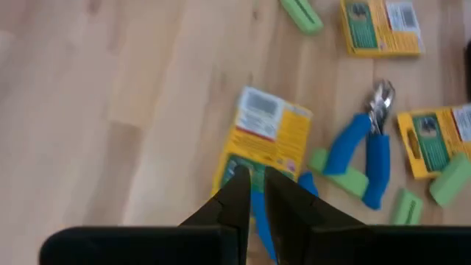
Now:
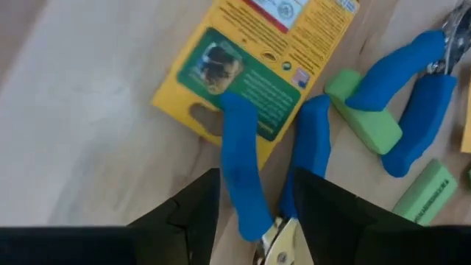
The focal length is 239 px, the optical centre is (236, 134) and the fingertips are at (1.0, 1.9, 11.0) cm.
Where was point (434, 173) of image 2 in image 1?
[403, 198]
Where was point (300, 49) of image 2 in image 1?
[285, 148]
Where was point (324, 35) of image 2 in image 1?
[296, 135]
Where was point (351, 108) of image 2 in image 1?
[328, 175]
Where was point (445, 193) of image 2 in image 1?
[417, 209]
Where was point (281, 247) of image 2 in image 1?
out of view
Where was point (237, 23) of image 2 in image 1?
[244, 145]
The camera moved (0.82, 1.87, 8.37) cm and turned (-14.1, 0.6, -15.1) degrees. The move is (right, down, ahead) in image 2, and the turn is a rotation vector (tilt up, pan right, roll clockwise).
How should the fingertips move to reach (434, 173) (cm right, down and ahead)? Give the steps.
Match in image 1: (403, 198)
Lens distortion: small
Corrected for the turn = (403, 198) rotated by (14.1, -0.6, 15.1) degrees = (377, 176)
Shift in x = 377 - 434 = -57 px
Pixels from centre = 377 - 236 = 141 px
Depth = (focal length * move right - pixels from centre * move ahead) / shift = (239 * 0.82 - 141 * 8.37) / (-57) = (195.98 - 1180.17) / (-57) = -984.19 / (-57) = 17.3 cm
Right of the camera: about 14.5 cm
Down from the camera: about 2.8 cm
From the fingertips = (right, down, depth) - fingertips = (14.5, 2.8, 17.3) - (1.0, 1.9, 11.0) = (13.5, 0.9, 6.3) cm
Is that point where the fingertips would close? no
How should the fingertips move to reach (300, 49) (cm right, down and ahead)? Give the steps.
Match in image 1: (285, 148)
Lens distortion: small
Corrected for the turn = (285, 148) rotated by (14.1, -0.6, 15.1) degrees = (285, 102)
Shift in y = 102 - 49 = 53 px
Pixels from centre = 102 - 134 = -32 px
Depth = (focal length * move down - pixels from centre * move ahead) / shift = (239 * 1.87 - (-32) * 8.37) / 53 = (446.93 - (-267.84)) / 53 = 714.77 / 53 = 13.5 cm
Right of the camera = (x - centre x) * depth / focal length = (300 - 236) * 13.5 / 239 = 3.6 cm
Down from the camera = (y - centre y) * depth / focal length = (49 - 134) * 13.5 / 239 = -4.8 cm
From the fingertips = (right, down, depth) - fingertips = (3.6, -4.8, 13.5) - (1.0, 1.9, 11.0) = (2.6, -6.7, 2.5) cm
Is that point where the fingertips would close? no
